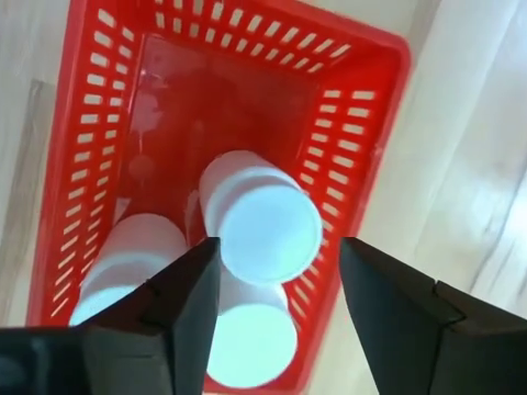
Q: How far away is the red basket at 199,78 from the hand's fingertips? [mm] Use a full sentence.
A: Distance from the claw tips to the red basket at 199,78 is estimated at 99 millimeters.
